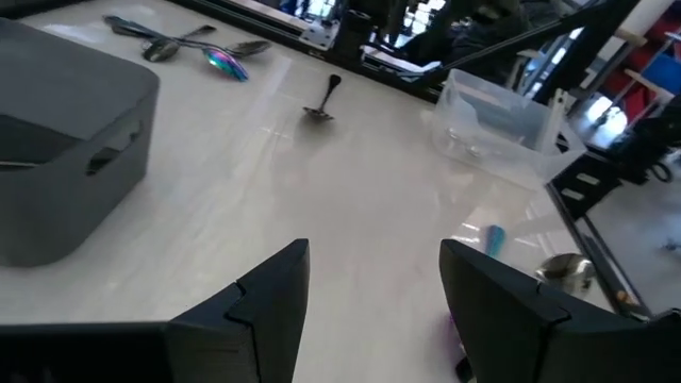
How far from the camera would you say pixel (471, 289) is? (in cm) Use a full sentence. The range from the camera to pixel (471, 289) is 8.6 cm.
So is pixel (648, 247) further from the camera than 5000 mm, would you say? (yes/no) No
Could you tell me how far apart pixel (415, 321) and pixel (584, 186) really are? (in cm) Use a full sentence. Pixel (415, 321) and pixel (584, 186) are 61.9 cm apart.
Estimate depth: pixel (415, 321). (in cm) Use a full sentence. Relative to the camera, pixel (415, 321) sits at a depth of 27.1 cm.
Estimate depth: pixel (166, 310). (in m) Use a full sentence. Pixel (166, 310) has a depth from the camera of 0.210 m.
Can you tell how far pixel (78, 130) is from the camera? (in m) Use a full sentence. Pixel (78, 130) appears at a camera distance of 0.281 m.
